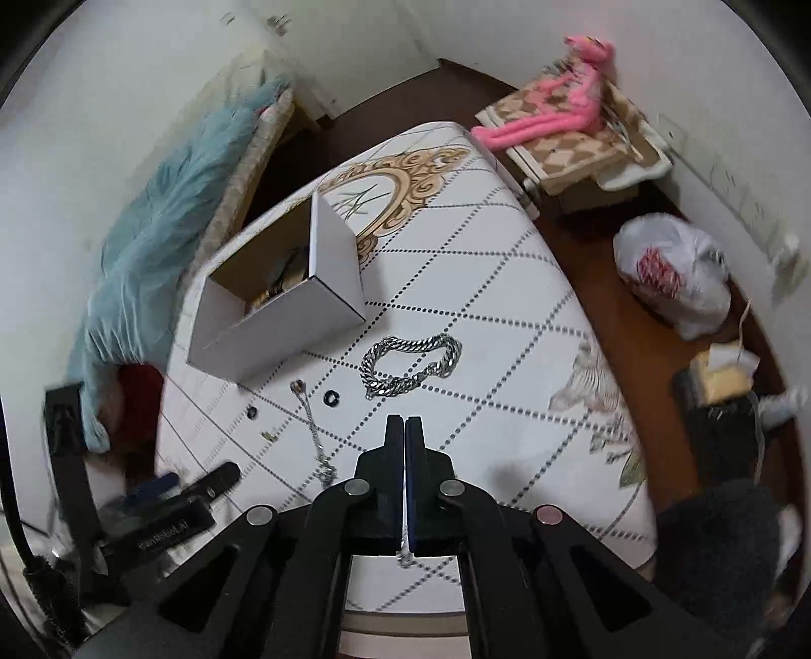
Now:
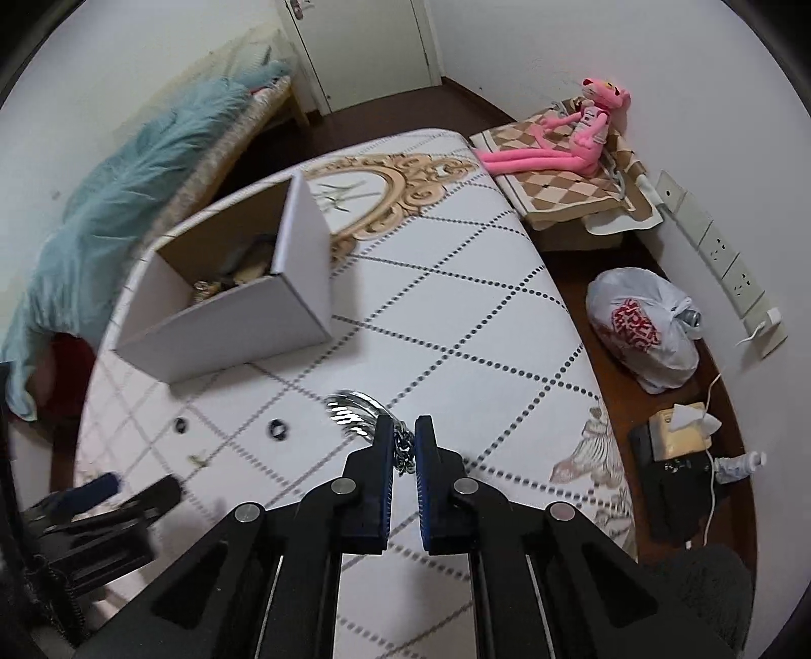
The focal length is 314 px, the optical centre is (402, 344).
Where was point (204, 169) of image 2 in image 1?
[231, 195]
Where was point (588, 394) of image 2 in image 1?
[577, 334]
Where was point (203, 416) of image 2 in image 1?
[270, 401]
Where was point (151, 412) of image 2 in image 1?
[225, 408]
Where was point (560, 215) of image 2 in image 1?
[572, 176]
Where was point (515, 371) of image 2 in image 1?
[512, 323]
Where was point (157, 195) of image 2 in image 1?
[192, 228]
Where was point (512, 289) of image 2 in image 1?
[505, 255]
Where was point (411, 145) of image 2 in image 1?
[411, 142]
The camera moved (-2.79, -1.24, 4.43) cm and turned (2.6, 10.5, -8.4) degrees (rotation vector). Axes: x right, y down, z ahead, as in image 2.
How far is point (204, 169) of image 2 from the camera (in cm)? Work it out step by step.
In image 1: (231, 195)
Lens distortion: too large to triangulate
Depth ≈ 64.1 cm
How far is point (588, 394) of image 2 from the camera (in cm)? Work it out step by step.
In image 1: (577, 334)
Lens distortion: too large to triangulate
Depth ≈ 15.4 cm
